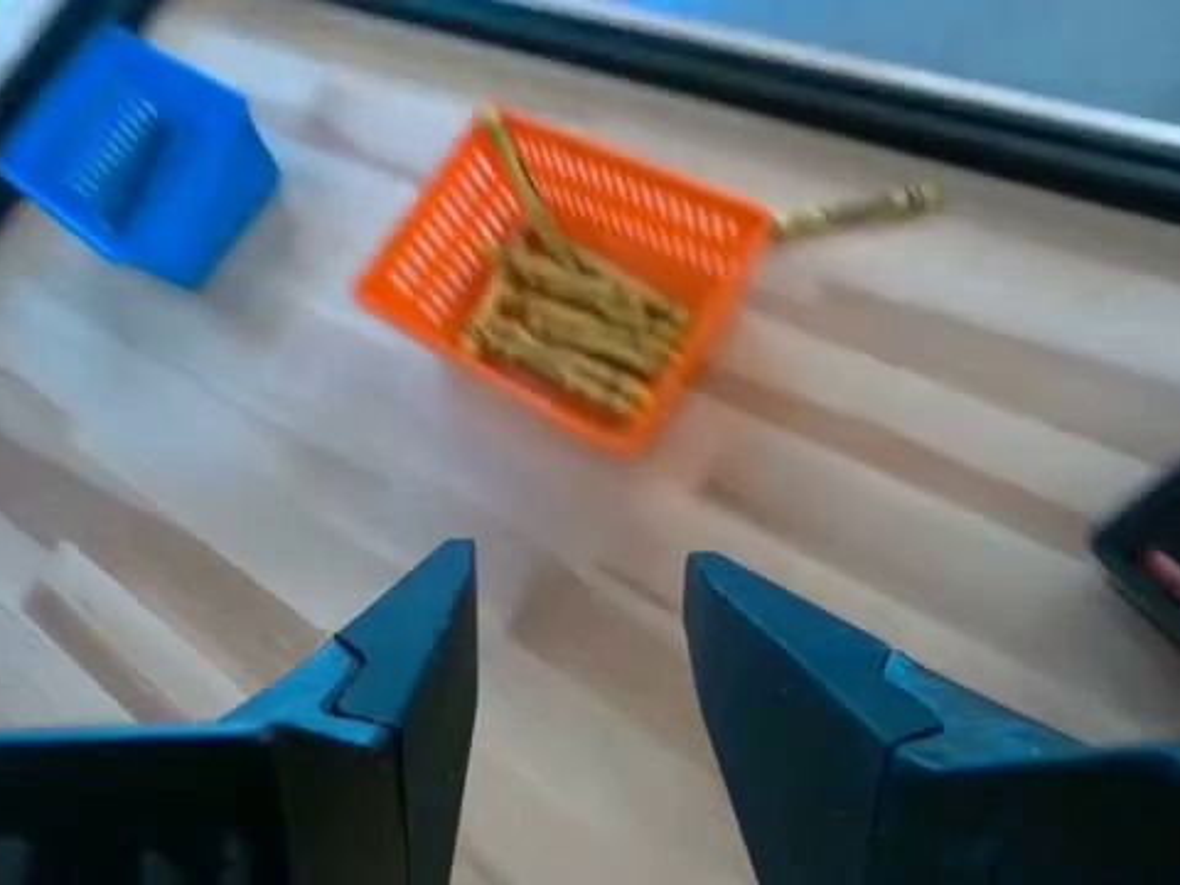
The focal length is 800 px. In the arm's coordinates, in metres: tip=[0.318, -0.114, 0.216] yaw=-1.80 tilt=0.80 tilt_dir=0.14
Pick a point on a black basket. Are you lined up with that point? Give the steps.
Black basket: at (1164, 512)
Where the gripper would land if it went straight down: (758, 694)
Error right in the image ≈ 0.136 m
Error up in the image ≈ 0.050 m
Image right, in the arm's axes = (cos(yaw), sin(yaw)) = (cos(-1.80), sin(-1.80)) = (-0.227, -0.974)
Image up, in the arm's axes = (-sin(yaw), cos(yaw)) = (0.974, -0.227)
Move = error right * image right + error up * image up = 0.136 * (-0.227, -0.974) + 0.050 * (0.974, -0.227) = (0.018, -0.144) m
Goal = tip + move = (0.318, -0.114) + (0.018, -0.144) = (0.336, -0.258) m
Length of the move = sqrt(0.018^2 + (-0.144)^2) = 0.145 m
Lined up (within 0.02 m)? 0.145 >= 0.02, so no
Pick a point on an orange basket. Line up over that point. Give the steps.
Orange basket: at (684, 234)
Where the gripper would land if it went straight down: (758, 694)
Error right in the image ≈ -0.010 m
Error up in the image ≈ 0.192 m
Image right, in the arm's axes = (cos(yaw), sin(yaw)) = (cos(-1.80), sin(-1.80)) = (-0.227, -0.974)
Image up, in the arm's axes = (-sin(yaw), cos(yaw)) = (0.974, -0.227)
Move = error right * image right + error up * image up = -0.010 * (-0.227, -0.974) + 0.192 * (0.974, -0.227) = (0.189, -0.034) m
Goal = tip + move = (0.318, -0.114) + (0.189, -0.034) = (0.507, -0.148) m
Length of the move = sqrt(0.189^2 + (-0.034)^2) = 0.192 m
Lined up before moving (within 0.02 m)? 0.192 >= 0.02, so no
